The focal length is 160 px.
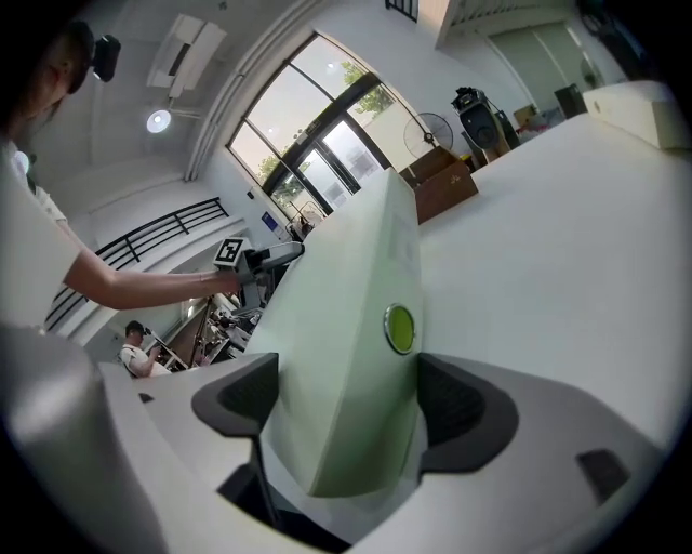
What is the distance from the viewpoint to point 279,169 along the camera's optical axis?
3.174m

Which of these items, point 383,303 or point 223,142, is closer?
point 383,303

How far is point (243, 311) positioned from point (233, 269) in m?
0.077

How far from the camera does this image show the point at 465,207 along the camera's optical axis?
23.5cm

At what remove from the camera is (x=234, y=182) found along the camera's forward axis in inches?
131.20

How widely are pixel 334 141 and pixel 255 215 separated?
2574 mm

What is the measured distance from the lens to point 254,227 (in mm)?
3881

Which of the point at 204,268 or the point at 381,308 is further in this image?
the point at 204,268

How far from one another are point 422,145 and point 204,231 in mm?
4580

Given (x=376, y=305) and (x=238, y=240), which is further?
(x=238, y=240)

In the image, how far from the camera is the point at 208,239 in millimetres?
2932

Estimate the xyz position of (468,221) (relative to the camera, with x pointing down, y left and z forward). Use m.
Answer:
(-0.075, -0.180, 0.199)

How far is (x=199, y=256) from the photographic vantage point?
2922mm

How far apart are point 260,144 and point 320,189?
193.0cm

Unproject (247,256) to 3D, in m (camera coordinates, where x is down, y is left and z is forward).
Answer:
(-0.028, 0.183, 0.273)

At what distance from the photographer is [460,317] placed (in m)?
0.112

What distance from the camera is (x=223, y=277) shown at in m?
0.265

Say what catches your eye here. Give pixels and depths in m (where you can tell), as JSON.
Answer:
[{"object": "round green button", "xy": [400, 329], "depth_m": 0.072}, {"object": "folder", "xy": [347, 315]}]
